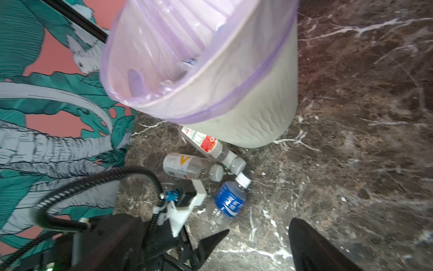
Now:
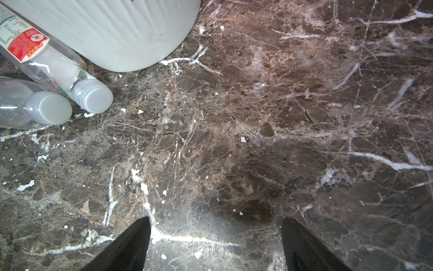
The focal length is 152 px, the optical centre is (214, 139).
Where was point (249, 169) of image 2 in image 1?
[351, 221]
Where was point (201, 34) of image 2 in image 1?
[300, 122]
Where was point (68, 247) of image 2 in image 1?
[230, 250]
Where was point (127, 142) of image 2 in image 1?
[258, 192]
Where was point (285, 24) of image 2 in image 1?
[372, 114]
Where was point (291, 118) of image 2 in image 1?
[384, 187]
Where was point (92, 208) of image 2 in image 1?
[241, 230]
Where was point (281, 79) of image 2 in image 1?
[372, 157]
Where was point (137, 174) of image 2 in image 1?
[267, 213]
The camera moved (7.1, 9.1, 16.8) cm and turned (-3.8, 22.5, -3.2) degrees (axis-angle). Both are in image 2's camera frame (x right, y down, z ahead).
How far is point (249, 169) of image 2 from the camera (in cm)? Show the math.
Same point in image 1: (351, 221)
Lens distortion: small, but non-square pixels can throw off triangulation
Estimated depth ~ 17.8 cm
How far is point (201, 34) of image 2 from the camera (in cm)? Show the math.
Same point in image 1: (300, 122)
Lens distortion: small, but non-square pixels can throw off triangulation
Estimated depth ~ 22.4 cm
